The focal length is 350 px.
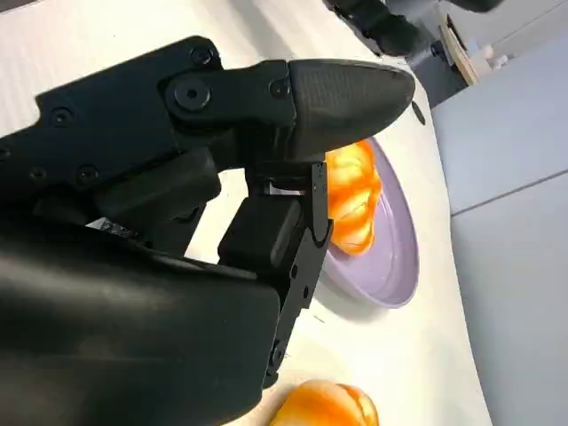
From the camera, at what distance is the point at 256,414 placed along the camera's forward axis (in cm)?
16.2

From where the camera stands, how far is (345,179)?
245mm
